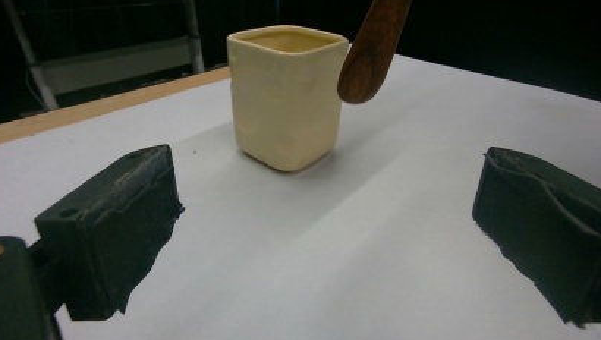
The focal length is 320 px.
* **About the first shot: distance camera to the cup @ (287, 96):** 246 mm
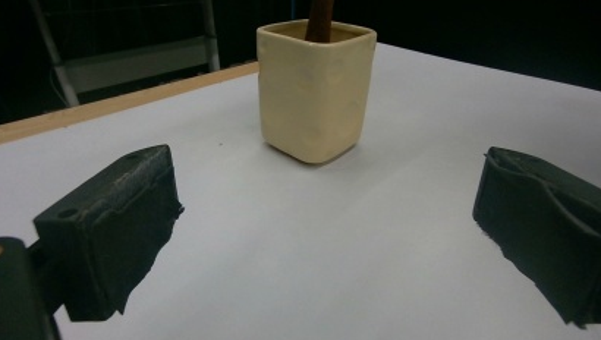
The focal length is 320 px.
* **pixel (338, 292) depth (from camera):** 189 mm
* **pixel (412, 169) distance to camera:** 301 mm
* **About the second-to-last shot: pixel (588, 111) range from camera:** 442 mm
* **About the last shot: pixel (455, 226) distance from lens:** 239 mm
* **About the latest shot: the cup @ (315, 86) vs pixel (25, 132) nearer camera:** The cup @ (315, 86)
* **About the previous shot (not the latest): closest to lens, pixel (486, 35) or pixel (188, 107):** Pixel (188, 107)
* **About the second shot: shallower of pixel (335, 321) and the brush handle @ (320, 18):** Pixel (335, 321)
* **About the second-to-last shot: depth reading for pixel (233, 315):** 181 mm
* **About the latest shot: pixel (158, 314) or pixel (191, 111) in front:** Pixel (158, 314)
